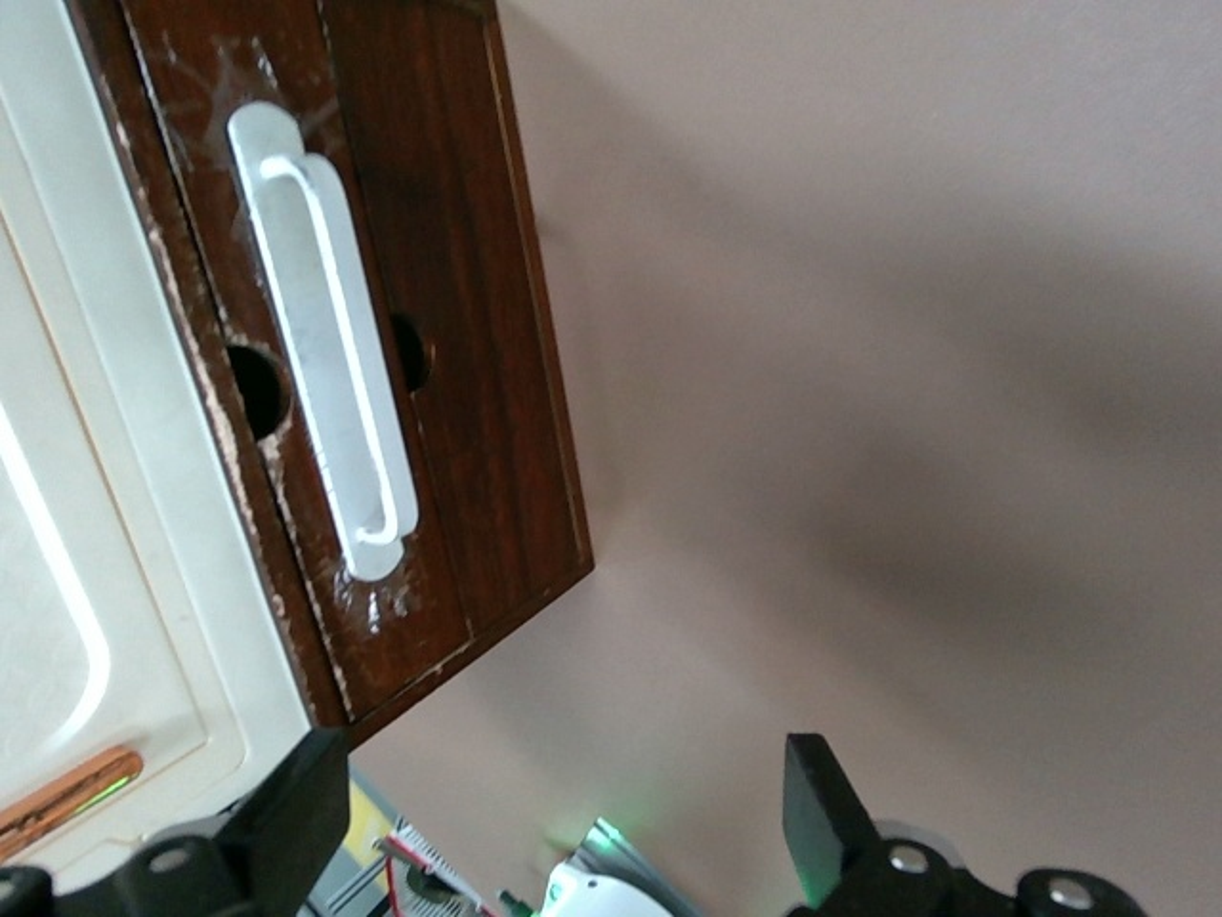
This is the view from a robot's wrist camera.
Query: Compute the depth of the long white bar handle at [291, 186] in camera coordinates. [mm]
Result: 307
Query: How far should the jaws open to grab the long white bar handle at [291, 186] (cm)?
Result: 4.1
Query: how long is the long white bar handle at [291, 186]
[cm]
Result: 21.2
